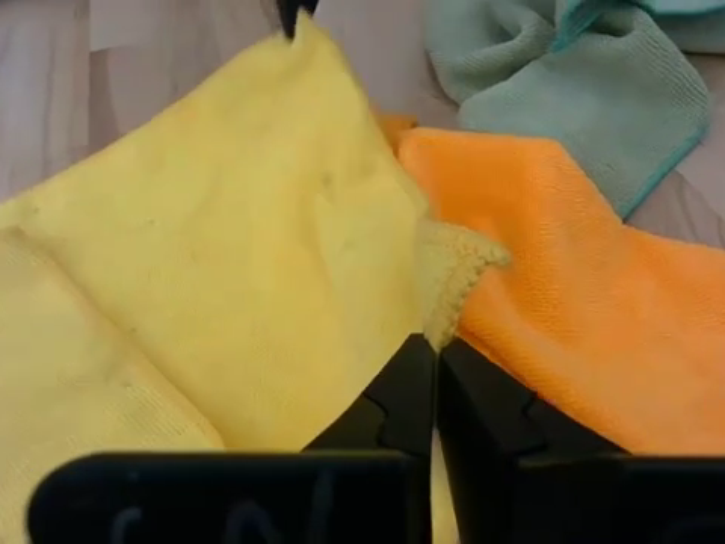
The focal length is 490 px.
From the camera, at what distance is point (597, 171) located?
0.256 m

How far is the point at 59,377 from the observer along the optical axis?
0.221m

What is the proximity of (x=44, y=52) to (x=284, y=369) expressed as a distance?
341 mm

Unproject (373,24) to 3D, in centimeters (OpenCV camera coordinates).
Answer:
(0.9, -18.9, 37.4)

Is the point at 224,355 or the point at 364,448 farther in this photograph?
the point at 224,355

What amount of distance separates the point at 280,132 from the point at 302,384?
14.4cm

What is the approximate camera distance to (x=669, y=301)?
206 mm

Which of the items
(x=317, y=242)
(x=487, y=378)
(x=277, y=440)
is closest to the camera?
(x=487, y=378)

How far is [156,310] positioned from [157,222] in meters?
0.053

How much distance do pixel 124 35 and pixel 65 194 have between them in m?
0.179

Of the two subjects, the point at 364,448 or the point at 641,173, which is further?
the point at 641,173

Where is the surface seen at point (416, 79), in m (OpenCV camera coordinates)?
(0.037, -0.131, 0.333)

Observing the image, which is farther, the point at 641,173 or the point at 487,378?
the point at 641,173

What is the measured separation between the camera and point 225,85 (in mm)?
310

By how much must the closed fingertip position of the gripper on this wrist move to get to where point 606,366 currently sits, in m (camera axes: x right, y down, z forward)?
(0.082, 0.018, 0.085)

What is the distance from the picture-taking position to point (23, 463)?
20.5cm

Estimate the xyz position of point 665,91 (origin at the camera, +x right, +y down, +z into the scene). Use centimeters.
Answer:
(17.3, -10.4, 26.7)

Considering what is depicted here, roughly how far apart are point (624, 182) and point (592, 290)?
0.088 metres

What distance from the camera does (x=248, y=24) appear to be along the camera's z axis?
0.388 meters

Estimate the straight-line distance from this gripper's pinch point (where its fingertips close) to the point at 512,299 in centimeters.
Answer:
10.8

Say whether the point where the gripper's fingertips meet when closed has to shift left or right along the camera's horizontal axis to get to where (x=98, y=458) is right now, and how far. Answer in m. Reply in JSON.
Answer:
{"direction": "left", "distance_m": 0.036}

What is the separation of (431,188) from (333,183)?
0.163 feet

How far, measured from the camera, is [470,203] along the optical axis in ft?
0.749

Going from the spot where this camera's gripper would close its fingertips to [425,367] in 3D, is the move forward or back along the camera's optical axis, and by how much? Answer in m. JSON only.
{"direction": "back", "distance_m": 0.024}

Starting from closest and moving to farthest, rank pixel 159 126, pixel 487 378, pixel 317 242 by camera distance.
pixel 487 378 < pixel 317 242 < pixel 159 126

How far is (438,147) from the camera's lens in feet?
0.787

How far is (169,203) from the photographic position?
0.904 ft
